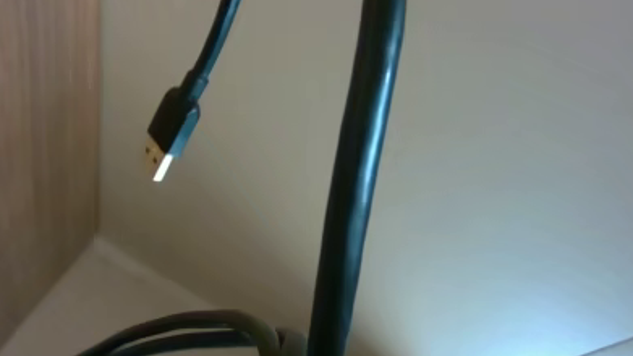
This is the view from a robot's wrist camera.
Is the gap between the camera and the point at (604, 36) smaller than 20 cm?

no

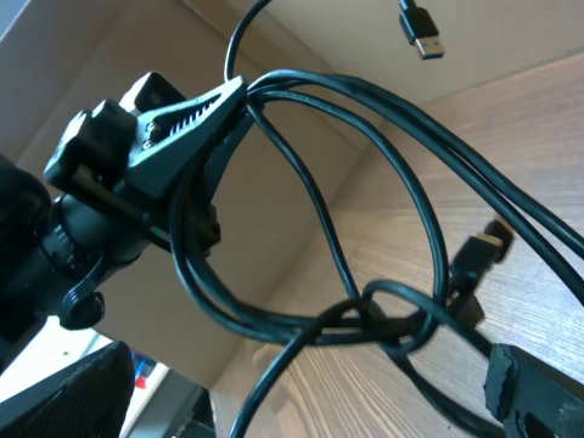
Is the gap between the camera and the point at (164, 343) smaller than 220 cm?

yes

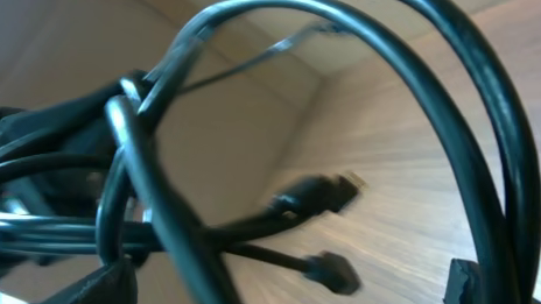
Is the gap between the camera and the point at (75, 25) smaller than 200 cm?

yes

